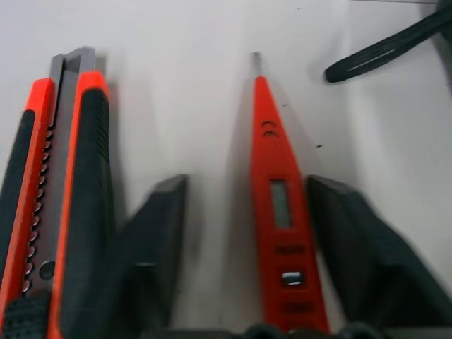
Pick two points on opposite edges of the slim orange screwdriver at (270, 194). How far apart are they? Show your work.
True size ≈ 1.7 cm
Endpoints: (252, 198), (303, 189)
Apparent size = √((303 − 252)² + (198 − 189)²) = 52 px
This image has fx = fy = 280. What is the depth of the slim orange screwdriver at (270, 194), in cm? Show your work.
Distance = focal length × true size / apparent size = 280 × 1.7 / 52 = 9.2 cm
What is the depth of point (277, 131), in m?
0.10
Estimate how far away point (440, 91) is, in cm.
11.1
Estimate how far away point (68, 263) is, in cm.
7.8
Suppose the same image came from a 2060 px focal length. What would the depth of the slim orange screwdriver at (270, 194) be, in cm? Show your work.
Distance = focal length × true size / apparent size = 2060 × 1.7 / 52 = 67.3 cm
